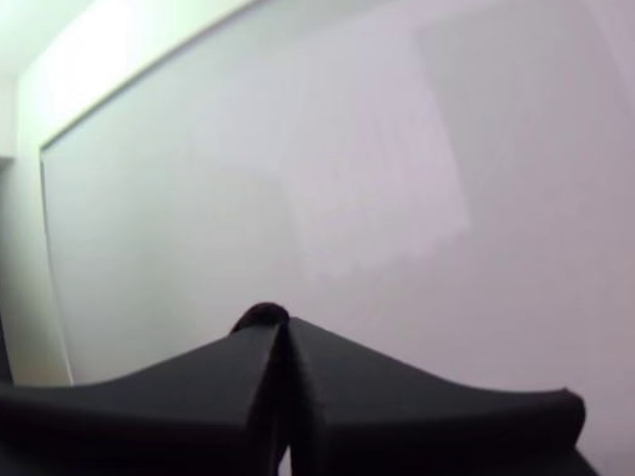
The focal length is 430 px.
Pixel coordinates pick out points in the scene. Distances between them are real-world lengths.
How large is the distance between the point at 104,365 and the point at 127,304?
241mm

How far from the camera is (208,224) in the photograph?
37.41 inches

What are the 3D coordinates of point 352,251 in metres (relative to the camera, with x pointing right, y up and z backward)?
(0.066, -0.025, -0.809)

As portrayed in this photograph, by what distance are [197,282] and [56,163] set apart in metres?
0.744

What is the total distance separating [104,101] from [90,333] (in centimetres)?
71.0

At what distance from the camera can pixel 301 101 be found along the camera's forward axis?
852 millimetres

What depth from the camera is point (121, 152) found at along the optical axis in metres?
1.084

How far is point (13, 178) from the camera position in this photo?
1396 mm

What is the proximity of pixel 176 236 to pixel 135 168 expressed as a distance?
0.786 feet

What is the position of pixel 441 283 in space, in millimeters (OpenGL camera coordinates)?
(219, -82, -738)

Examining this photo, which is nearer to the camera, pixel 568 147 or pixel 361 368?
pixel 361 368

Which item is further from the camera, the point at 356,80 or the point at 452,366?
the point at 356,80

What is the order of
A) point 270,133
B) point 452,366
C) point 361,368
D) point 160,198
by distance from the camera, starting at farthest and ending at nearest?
point 160,198 → point 270,133 → point 452,366 → point 361,368

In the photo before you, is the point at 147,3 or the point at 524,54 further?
the point at 147,3

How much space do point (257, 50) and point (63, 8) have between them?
2.785 feet

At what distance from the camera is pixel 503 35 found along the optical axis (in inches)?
26.61

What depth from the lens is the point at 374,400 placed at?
0.049 metres

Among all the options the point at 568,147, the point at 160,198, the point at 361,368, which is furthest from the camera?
the point at 160,198

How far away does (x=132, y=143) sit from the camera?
106.4cm

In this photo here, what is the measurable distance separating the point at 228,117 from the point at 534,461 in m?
0.964

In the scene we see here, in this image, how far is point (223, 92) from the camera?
935mm

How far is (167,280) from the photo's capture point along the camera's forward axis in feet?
3.305

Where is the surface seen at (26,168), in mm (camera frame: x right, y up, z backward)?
(-1098, 253, -1341)
